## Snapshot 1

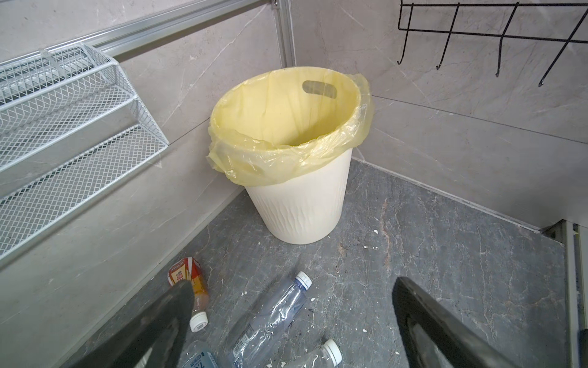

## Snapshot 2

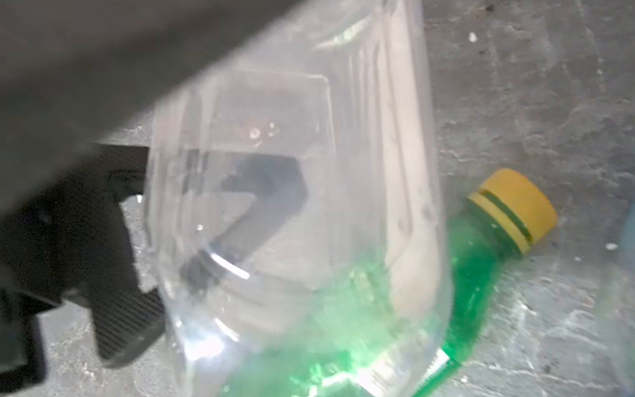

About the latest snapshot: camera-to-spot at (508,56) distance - 22.1 centimetres
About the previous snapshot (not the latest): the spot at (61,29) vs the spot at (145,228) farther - The spot at (145,228)
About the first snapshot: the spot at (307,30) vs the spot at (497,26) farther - The spot at (307,30)
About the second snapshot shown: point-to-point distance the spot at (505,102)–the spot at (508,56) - 2.0 centimetres
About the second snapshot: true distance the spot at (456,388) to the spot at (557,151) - 10.5 centimetres
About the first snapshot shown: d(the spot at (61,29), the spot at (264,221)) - 45.2 centimetres
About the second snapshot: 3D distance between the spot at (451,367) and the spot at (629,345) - 5.9 centimetres
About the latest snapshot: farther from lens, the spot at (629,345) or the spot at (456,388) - The spot at (456,388)
